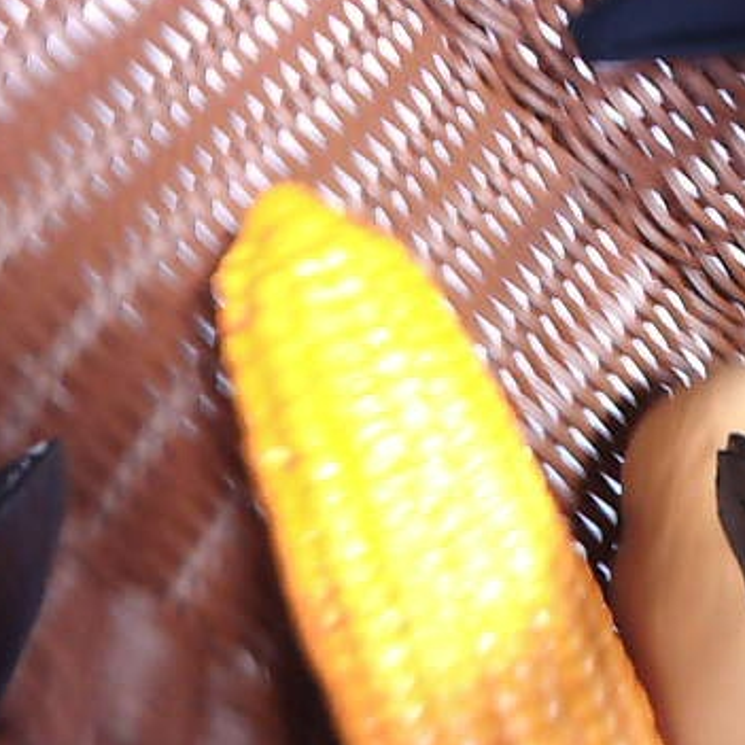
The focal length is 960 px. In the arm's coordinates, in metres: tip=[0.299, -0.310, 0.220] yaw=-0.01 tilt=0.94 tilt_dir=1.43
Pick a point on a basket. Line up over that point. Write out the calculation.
Basket: at (124, 85)
Going straight down, the gripper lands at: (370, 526)
Error right in the image ≈ -0.051 m
Error up in the image ≈ 0.089 m
Image right, in the arm's axes = (cos(yaw), sin(yaw)) = (cos(-0.01), sin(-0.01)) = (1.000, -0.010)
Image up, in the arm's axes = (-sin(yaw), cos(yaw)) = (0.010, 1.000)
Move = error right * image right + error up * image up = -0.051 * (1.000, -0.010) + 0.089 * (0.010, 1.000) = (-0.050, 0.090) m
New position = tip + move = (0.299, -0.310) + (-0.050, 0.090) = (0.249, -0.220) m
Length of the move = sqrt((-0.050)^2 + 0.090^2) = 0.103 m
Already lined up (within 0.02 m)? 0.103 >= 0.02, so no
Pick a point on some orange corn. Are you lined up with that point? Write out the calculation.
Orange corn: at (412, 529)
Going straight down, the gripper lands at: (370, 526)
Error right in the image ≈ 0.007 m
Error up in the image ≈ -0.001 m
Image right, in the arm's axes = (cos(yaw), sin(yaw)) = (cos(-0.01), sin(-0.01)) = (1.000, -0.010)
Image up, in the arm's axes = (-sin(yaw), cos(yaw)) = (0.010, 1.000)
Move = error right * image right + error up * image up = 0.007 * (1.000, -0.010) + (-0.001) * (0.010, 1.000) = (0.007, -0.001) m
New position = tip + move = (0.299, -0.310) + (0.007, -0.001) = (0.306, -0.311) m
Length of the move = sqrt(0.007^2 + (-0.001)^2) = 0.007 m
Lined up (within 0.02 m)? 0.007 < 0.02, so yes
